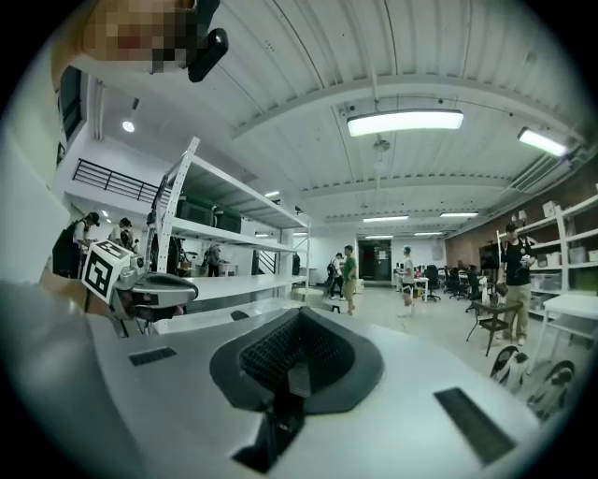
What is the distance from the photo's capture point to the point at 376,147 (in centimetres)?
128.6

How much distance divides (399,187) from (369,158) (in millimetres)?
928

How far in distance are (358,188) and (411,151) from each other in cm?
120.1

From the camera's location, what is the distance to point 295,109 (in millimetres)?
1101

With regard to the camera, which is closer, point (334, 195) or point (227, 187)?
point (227, 187)

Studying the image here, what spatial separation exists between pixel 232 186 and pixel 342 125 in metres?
1.493

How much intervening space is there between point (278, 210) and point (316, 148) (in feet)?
3.784

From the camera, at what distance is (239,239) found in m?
1.071

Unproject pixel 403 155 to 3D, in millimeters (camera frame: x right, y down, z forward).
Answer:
(1602, -1291, 1717)

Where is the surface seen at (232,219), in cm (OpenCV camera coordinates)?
(-59.7, -17.3, 117.2)

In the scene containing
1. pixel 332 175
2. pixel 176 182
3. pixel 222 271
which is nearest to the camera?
pixel 176 182

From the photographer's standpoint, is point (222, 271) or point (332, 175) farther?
point (222, 271)

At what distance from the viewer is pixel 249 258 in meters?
4.340

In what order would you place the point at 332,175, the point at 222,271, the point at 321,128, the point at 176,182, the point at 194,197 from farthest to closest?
1. the point at 222,271
2. the point at 332,175
3. the point at 321,128
4. the point at 194,197
5. the point at 176,182

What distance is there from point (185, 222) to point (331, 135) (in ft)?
6.241

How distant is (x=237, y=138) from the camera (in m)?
1.457

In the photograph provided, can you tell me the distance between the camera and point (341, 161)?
2.105 metres

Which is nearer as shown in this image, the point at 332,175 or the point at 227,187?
the point at 227,187

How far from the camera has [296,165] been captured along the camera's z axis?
7.555 feet

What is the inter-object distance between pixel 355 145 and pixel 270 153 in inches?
50.76

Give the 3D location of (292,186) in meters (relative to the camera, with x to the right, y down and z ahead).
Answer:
(-0.152, -1.142, 2.973)

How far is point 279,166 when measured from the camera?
7.743ft

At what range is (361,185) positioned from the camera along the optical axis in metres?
2.610
